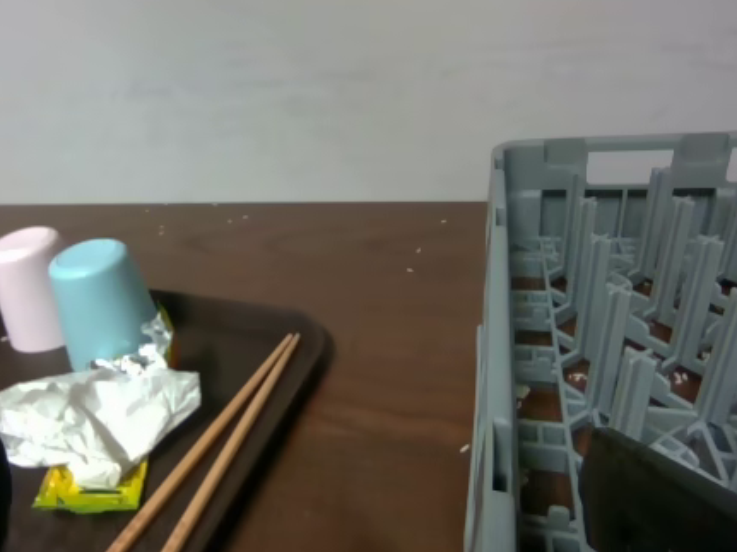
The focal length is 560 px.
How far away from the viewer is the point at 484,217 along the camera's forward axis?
1.862 ft

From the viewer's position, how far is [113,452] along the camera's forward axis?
294 millimetres

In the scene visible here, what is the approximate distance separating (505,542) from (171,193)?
0.611 m

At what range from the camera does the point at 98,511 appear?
0.915 feet

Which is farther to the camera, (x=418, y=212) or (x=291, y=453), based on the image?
(x=418, y=212)

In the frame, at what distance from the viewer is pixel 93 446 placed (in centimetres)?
28.7

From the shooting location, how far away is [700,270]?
332 mm

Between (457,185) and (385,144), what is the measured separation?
0.087 metres

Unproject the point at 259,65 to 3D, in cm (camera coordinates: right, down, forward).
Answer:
(-11.6, -22.1, 57.2)

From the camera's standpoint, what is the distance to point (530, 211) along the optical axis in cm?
47.7

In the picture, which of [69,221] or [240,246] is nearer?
[240,246]

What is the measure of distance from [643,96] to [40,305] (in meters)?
0.548

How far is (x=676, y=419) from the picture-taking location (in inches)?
11.94

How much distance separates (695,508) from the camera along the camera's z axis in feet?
0.242

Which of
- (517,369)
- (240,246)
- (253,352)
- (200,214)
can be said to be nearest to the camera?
(517,369)

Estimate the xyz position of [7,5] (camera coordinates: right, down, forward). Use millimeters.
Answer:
(-412, -310, 584)

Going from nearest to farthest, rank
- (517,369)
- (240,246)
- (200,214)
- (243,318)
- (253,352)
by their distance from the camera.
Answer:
(517,369), (253,352), (243,318), (240,246), (200,214)

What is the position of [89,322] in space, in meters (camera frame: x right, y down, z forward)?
(-0.193, 0.032, 0.363)

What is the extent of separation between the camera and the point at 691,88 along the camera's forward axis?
20.54 inches

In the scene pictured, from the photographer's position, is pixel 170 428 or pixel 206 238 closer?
pixel 170 428

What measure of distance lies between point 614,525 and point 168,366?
0.327 metres

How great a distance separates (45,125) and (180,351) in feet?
1.438

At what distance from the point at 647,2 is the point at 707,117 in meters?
0.117
